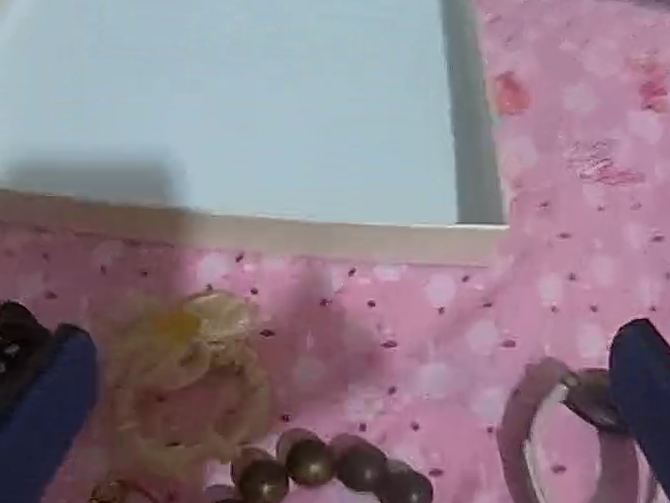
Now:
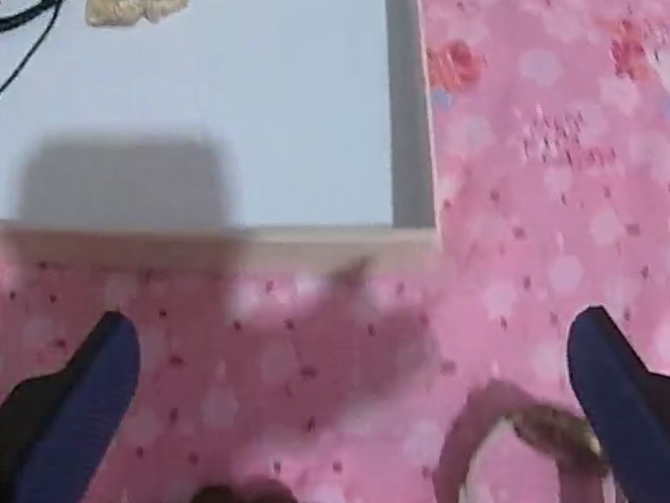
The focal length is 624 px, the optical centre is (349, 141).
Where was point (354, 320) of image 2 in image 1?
[427, 301]
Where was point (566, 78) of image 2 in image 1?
[600, 109]
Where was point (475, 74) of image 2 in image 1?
[524, 100]
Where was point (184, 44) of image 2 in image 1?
[262, 55]
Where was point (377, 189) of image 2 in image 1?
[441, 192]
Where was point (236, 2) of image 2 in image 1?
[308, 21]
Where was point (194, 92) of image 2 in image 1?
[274, 98]
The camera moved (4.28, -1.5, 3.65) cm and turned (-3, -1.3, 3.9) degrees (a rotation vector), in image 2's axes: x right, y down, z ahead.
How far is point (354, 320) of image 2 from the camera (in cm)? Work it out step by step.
In image 1: (427, 301)
Lens distortion: small
With the camera's turn undone = (427, 301) rotated by (3, 1.3, -3.9) degrees = (450, 261)
Parallax in x = 450 - 354 = 96 px
Pixels from centre = 450 - 349 = 101 px
Depth = (focal length · move right - pixels from centre · move ahead) / parallax = (624 · 4.28 - 101 · 3.65) / 96 = (2670.72 - 368.65) / 96 = 2302.07 / 96 = 24.0 cm
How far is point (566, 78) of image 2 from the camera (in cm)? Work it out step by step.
In image 1: (600, 109)
Lens distortion: too large to triangulate
Depth by eye ≈ 30.1 cm
